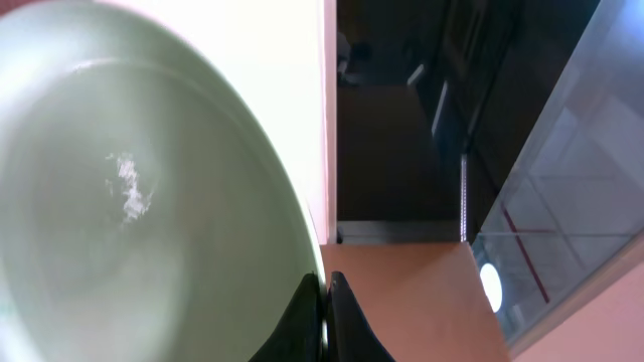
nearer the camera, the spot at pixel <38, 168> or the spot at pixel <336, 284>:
The spot at pixel <336, 284>.
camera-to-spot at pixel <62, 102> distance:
138 millimetres.
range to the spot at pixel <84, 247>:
149 millimetres.
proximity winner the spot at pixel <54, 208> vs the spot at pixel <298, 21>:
The spot at pixel <54, 208>.
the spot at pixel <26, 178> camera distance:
147 millimetres.
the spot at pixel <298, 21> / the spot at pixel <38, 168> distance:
470 millimetres.
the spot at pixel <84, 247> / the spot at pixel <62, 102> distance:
66 millimetres.
